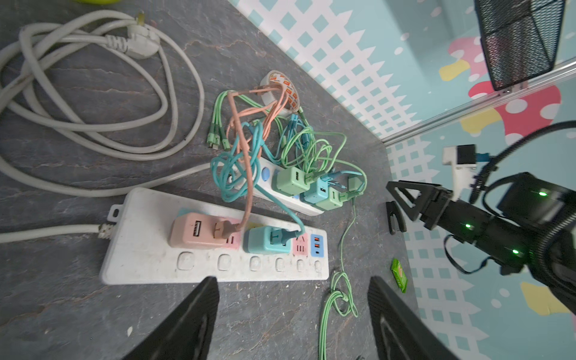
Question: In gripper-forward terms, how far away is the long power strip at 141,260 from the tips?
[A] 63 millimeters [B] 36 millimeters
Answer: [A] 63 millimeters

Question: What lateral correction lines the TCP up with the long power strip at 141,260?
[A] right: 131 millimeters [B] left: 131 millimeters
Answer: [B] left: 131 millimeters

